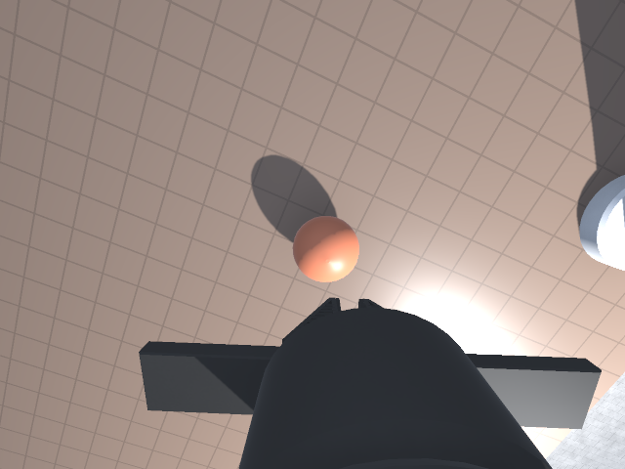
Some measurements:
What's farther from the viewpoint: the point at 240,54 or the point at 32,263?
point at 32,263

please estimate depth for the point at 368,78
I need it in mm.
230

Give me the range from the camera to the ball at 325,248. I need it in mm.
213

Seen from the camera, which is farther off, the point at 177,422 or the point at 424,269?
point at 177,422

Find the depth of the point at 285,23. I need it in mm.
219

